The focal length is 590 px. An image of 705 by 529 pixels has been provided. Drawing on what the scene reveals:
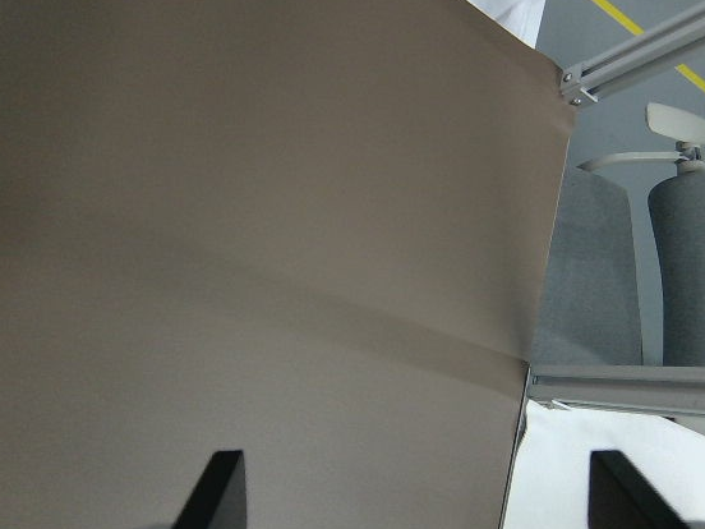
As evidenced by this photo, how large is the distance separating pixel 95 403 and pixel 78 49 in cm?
23.4

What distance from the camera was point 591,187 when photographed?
127.9cm

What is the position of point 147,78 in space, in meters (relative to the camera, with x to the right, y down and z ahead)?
(-0.145, -0.132, 0.418)

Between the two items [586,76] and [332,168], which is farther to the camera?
[586,76]

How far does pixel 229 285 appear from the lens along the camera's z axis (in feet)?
1.410

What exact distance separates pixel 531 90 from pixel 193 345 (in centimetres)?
43.1

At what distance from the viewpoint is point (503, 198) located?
572mm

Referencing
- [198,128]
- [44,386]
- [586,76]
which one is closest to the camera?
[44,386]

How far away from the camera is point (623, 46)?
1.856 ft

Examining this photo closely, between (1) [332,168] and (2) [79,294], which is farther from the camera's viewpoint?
(1) [332,168]

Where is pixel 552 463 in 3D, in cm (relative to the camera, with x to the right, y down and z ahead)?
(19.5, 19.4, 57.7)

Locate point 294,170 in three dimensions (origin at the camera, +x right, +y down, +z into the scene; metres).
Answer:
(-0.046, -0.074, 0.466)

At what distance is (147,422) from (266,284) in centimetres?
12.3

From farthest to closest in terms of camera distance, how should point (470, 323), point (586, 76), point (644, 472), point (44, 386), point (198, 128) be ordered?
point (644, 472) > point (586, 76) > point (470, 323) > point (198, 128) > point (44, 386)

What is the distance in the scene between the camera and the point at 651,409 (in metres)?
0.447

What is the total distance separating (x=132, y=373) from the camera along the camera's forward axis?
0.390 meters

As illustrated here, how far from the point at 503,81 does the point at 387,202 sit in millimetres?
202

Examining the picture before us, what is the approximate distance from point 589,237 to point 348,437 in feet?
3.090

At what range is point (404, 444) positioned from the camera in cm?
48.3

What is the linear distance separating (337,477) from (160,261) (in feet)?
0.677

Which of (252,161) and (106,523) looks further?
(252,161)

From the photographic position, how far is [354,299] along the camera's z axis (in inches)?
18.85

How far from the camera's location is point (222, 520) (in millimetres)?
117
